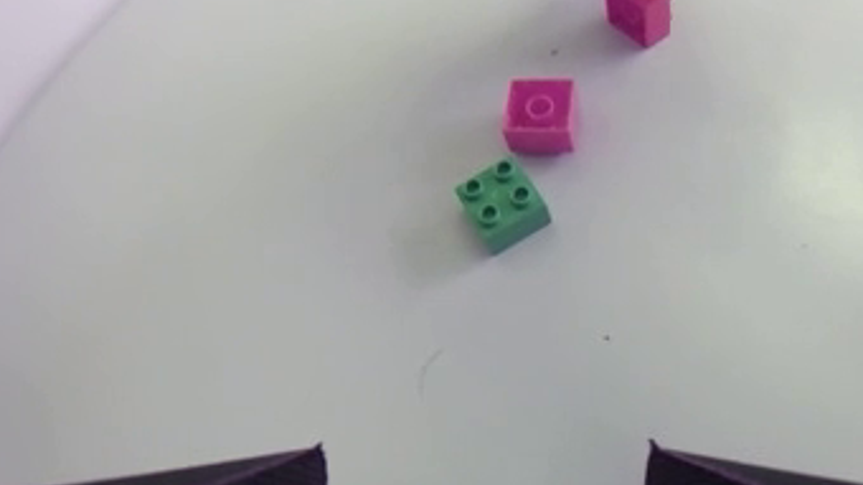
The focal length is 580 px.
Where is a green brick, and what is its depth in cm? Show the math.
Position in the image: (503, 204)
Edge pixels: (483, 170), (523, 238)
Span in pixels = √((523 − 483)² + (238 − 170)²) = 79 px
Real span ≈ 3.6 cm
Depth = focal length × real span / span in pixels = 580 × 3.6 / 79 = 26.4 cm
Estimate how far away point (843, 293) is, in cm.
21.4
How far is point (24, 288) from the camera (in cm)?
36.8
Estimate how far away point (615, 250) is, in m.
0.248
